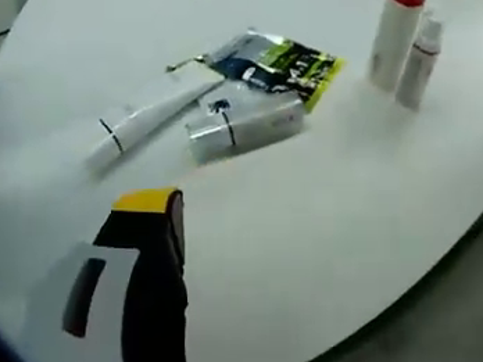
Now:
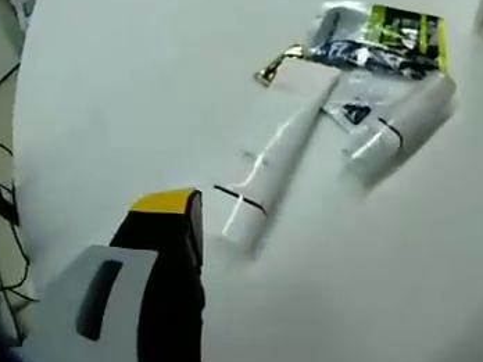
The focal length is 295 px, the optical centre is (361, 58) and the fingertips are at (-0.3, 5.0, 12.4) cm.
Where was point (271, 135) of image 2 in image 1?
[149, 102]
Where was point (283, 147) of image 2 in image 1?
[153, 113]
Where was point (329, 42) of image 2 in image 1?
[230, 57]
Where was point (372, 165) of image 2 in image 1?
[206, 148]
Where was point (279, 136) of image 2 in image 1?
[154, 105]
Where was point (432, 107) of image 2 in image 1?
[274, 118]
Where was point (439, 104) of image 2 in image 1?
[282, 118]
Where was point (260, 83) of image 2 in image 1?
[166, 74]
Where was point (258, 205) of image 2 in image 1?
[118, 143]
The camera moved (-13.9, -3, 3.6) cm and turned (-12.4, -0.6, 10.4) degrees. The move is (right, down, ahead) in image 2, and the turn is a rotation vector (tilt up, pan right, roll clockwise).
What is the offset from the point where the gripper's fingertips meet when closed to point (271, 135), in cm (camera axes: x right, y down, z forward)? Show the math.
Same point in image 1: (149, 102)
Lens distortion: too large to triangulate
Estimated depth ~ 21.8 cm
Right of the camera ~ -7.1 cm
Down from the camera ~ 6.0 cm
From the fingertips = (right, down, depth) - fingertips = (-7.1, 6.0, 21.8) - (-0.3, 5.0, 12.4) = (-6.8, 1.0, 9.4) cm
Would the fingertips close on that exact spot? no
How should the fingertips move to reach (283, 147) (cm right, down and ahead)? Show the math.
Same point in image 1: (153, 113)
Lens distortion: too large to triangulate
Estimated depth ~ 21.8 cm
Right of the camera ~ -6.1 cm
Down from the camera ~ 7.0 cm
From the fingertips = (right, down, depth) - fingertips = (-6.1, 7.0, 21.8) - (-0.3, 5.0, 12.4) = (-5.8, 2.0, 9.4) cm
Would the fingertips close on that exact spot? no
